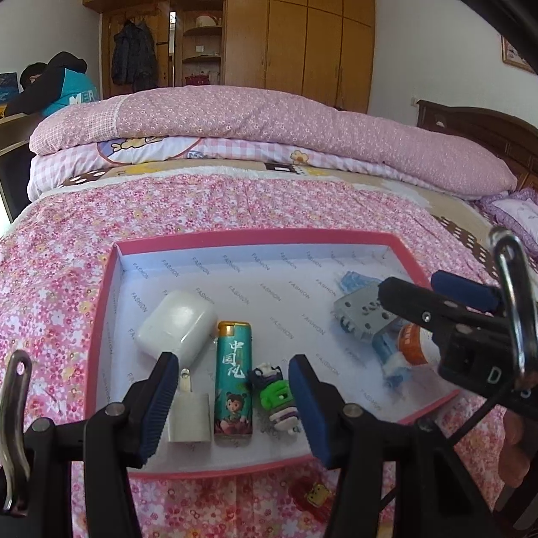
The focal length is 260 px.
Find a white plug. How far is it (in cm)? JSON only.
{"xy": [189, 416], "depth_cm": 12.7}
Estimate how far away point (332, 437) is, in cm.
6.5
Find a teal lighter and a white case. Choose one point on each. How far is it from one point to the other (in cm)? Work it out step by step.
Teal lighter: pixel (233, 382), depth ≈ 15.4 cm
White case: pixel (176, 326), depth ≈ 16.5 cm
Difference across the image ≈ 4.9 cm
Depth difference = 16.5 - 15.4 = 1.1 cm
Straight-line distance = √(difference across the image² + depth difference²) = √(4.9² + 1.1²) = 5.0 cm
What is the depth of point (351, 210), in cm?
40.4
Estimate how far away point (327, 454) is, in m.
0.061
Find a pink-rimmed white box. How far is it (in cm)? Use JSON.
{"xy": [102, 324], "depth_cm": 16.2}
